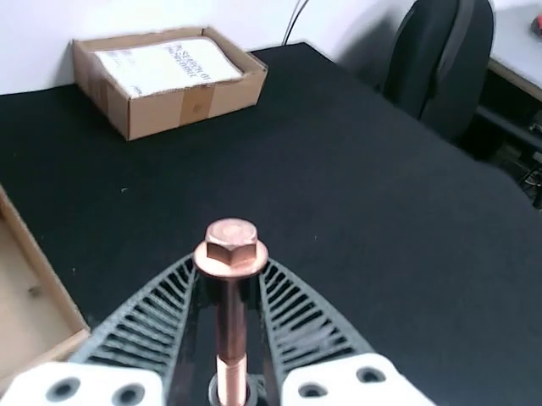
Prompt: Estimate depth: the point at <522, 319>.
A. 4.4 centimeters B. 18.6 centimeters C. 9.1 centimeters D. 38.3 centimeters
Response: D

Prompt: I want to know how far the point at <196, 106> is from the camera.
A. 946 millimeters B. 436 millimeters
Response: B

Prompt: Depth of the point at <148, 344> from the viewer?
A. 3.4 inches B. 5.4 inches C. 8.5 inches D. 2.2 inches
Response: A

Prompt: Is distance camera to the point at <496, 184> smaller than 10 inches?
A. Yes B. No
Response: B

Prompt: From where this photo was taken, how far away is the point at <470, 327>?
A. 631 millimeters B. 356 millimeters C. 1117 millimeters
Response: B

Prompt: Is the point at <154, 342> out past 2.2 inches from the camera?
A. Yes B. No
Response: A

